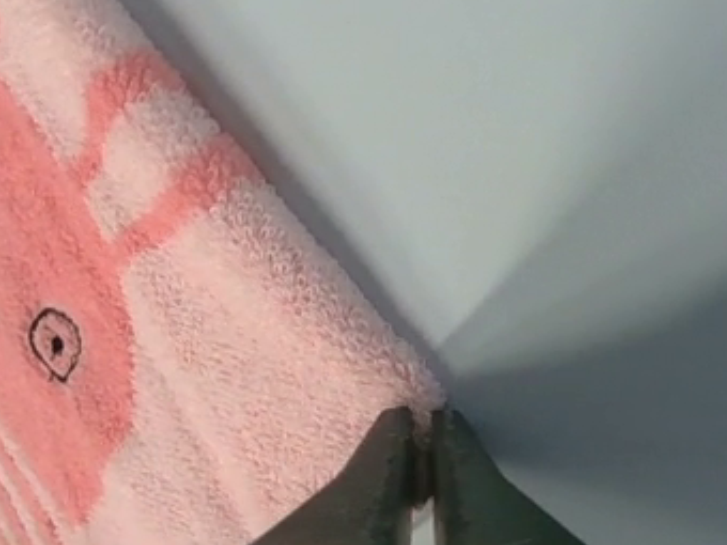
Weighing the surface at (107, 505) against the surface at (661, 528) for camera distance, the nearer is the surface at (661, 528).
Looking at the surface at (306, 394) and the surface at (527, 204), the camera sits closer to the surface at (527, 204).
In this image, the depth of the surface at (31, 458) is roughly 257 millimeters.
